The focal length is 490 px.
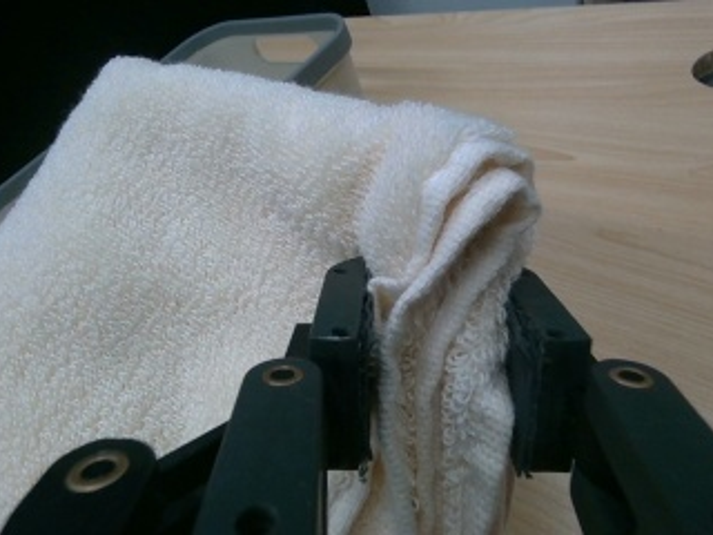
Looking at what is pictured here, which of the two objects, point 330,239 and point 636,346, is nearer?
point 330,239

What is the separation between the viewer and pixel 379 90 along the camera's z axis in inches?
17.17

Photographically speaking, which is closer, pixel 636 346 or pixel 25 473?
pixel 25 473

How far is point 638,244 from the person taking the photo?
0.767ft

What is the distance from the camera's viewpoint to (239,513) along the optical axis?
0.158 ft

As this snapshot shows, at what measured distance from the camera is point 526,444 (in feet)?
0.25

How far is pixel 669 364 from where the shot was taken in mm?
193

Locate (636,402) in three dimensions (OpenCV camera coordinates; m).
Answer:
(0.037, 0.018, 0.061)

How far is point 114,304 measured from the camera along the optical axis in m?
0.14

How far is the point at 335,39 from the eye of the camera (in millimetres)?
317

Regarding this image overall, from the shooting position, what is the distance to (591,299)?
0.23 metres

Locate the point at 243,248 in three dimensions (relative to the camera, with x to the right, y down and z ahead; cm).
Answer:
(-2.9, -0.5, 12.8)

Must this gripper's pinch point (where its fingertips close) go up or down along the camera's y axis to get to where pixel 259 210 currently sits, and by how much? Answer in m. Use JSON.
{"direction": "up", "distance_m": 0.021}

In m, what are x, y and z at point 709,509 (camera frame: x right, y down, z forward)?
(0.034, 0.024, 0.045)

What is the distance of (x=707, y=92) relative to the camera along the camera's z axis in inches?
11.01

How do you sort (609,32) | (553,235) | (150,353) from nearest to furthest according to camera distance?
(150,353) < (553,235) < (609,32)

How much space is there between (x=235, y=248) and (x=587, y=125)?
0.869 ft

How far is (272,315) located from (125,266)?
0.164ft

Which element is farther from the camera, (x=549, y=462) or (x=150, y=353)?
(x=150, y=353)

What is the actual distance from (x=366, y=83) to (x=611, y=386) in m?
0.43

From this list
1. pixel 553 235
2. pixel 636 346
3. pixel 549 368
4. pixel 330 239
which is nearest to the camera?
pixel 549 368

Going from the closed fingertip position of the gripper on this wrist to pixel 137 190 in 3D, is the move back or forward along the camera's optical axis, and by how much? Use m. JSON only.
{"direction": "forward", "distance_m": 0.033}

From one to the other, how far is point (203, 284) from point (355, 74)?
25.8 cm

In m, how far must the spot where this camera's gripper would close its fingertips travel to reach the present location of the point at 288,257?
0.04

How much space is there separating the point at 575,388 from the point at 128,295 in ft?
0.39

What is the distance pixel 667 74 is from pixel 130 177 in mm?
329

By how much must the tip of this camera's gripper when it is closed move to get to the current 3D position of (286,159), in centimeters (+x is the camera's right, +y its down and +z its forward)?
(-3.2, -3.2, 0.4)
